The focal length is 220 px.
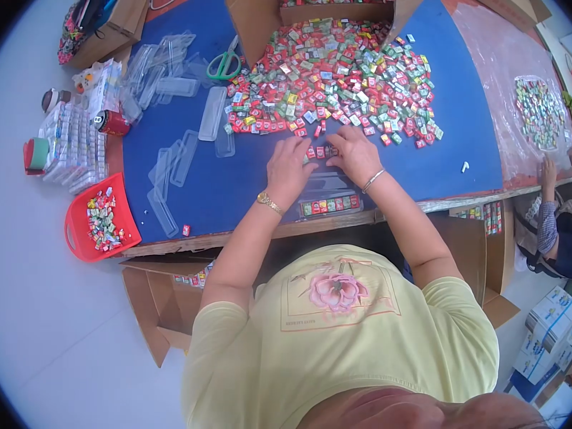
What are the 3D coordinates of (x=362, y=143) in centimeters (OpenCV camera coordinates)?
(14.2, -13.3, 37.9)

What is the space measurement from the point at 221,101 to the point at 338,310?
0.495 m

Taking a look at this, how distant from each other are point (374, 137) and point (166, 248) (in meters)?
0.576

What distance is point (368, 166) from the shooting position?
37.2 cm

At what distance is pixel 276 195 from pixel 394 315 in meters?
0.281

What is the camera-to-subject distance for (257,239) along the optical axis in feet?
1.292

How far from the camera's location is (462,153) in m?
0.419

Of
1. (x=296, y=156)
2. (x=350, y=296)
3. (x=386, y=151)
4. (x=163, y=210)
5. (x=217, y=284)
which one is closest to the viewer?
(x=350, y=296)

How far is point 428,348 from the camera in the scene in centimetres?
16.2

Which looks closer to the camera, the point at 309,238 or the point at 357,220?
the point at 357,220

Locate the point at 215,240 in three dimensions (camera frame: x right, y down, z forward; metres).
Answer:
(-0.161, 0.058, 0.485)

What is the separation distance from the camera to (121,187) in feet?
1.701

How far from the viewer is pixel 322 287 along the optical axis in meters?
0.278

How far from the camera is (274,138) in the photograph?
47.8 cm

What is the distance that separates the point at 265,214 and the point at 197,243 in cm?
21.1

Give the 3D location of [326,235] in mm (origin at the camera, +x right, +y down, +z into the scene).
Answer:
(102, 52, 546)

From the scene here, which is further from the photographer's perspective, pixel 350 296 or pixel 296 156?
pixel 296 156

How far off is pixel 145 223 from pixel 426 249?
0.680m

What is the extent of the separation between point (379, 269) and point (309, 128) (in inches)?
12.77

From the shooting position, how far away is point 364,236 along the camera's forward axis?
0.525m

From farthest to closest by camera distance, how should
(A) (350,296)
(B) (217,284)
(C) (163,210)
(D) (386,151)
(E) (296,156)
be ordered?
(C) (163,210) > (D) (386,151) > (E) (296,156) > (B) (217,284) > (A) (350,296)

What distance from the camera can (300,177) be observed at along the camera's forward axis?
0.409 meters
